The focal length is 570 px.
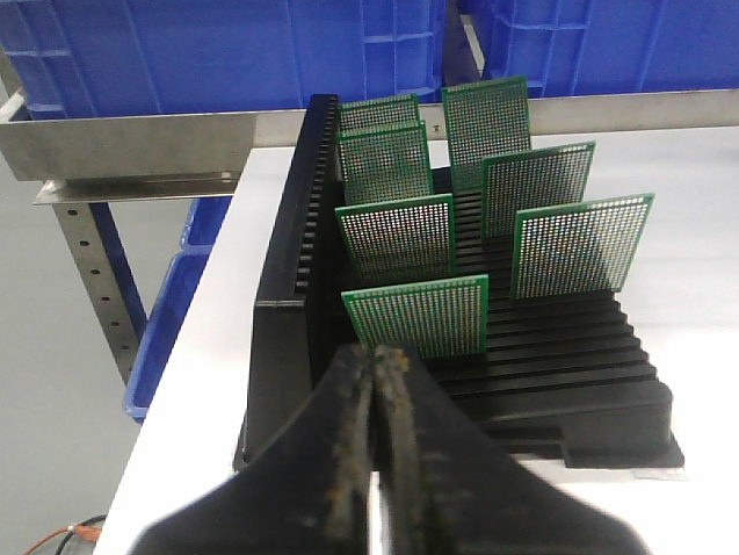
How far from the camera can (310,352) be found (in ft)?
0.791

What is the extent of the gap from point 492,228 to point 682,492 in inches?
7.00

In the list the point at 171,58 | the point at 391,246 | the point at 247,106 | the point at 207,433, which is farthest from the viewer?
the point at 247,106

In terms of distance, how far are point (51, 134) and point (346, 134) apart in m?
0.361

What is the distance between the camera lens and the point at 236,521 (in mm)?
56

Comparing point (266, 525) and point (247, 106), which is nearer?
point (266, 525)

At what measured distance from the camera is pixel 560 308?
31.3 centimetres

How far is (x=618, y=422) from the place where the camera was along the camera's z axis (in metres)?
0.259

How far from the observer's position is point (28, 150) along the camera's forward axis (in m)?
0.580

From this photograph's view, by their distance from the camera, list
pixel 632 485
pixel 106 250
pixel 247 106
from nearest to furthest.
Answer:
1. pixel 632 485
2. pixel 247 106
3. pixel 106 250

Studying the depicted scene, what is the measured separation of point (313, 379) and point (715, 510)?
0.599 feet

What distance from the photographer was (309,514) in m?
0.058

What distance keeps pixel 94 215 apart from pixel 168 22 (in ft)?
1.198

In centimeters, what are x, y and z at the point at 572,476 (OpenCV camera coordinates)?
(9.3, 9.1, 26.7)

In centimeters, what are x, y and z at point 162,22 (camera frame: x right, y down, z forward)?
(-18.3, -22.6, 50.0)

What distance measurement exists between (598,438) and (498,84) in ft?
0.829

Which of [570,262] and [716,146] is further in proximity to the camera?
[716,146]

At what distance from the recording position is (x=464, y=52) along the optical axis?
0.637 meters

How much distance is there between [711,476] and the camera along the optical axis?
264 mm

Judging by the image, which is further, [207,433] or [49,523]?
[49,523]

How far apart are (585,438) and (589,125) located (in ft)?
1.308

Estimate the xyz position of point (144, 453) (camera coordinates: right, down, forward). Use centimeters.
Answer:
(-11.0, 8.5, 28.4)

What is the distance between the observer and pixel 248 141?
574 millimetres
